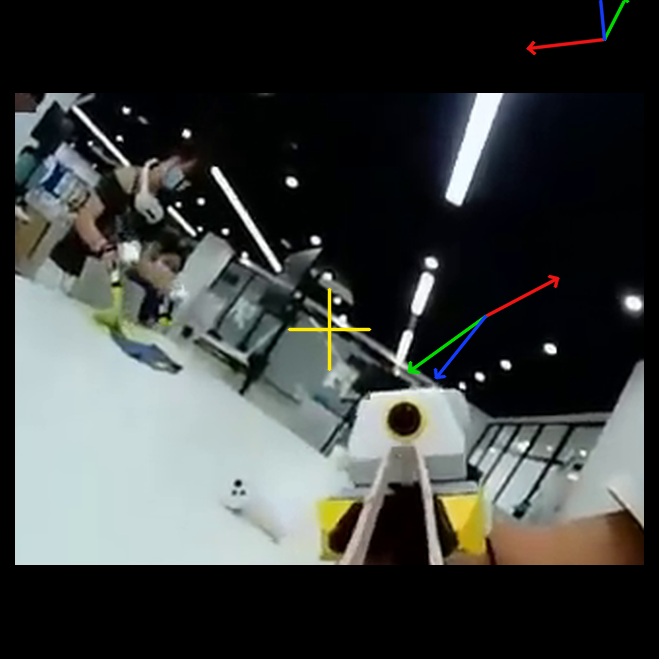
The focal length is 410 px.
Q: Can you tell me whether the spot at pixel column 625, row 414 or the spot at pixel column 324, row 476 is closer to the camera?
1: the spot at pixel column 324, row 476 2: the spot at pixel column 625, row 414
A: 1
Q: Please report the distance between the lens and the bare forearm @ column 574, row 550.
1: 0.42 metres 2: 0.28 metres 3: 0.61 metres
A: 2
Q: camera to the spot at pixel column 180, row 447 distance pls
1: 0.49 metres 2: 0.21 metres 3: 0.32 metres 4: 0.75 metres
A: 4
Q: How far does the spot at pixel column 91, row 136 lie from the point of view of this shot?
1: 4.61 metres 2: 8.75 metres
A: 1
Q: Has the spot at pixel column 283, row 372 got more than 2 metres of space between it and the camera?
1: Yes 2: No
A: 1
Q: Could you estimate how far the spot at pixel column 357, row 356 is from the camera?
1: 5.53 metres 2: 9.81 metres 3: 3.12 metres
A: 1
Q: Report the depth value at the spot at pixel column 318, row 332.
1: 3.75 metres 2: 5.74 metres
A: 2
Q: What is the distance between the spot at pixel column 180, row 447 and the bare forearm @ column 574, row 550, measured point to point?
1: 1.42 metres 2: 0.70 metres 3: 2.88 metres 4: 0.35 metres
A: 2
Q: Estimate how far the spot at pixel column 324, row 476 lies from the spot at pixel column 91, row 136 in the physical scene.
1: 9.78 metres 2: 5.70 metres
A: 2
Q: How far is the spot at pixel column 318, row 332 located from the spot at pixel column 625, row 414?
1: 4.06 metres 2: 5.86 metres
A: 1
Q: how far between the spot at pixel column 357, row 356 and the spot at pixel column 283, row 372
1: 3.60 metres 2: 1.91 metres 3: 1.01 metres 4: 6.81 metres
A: 3
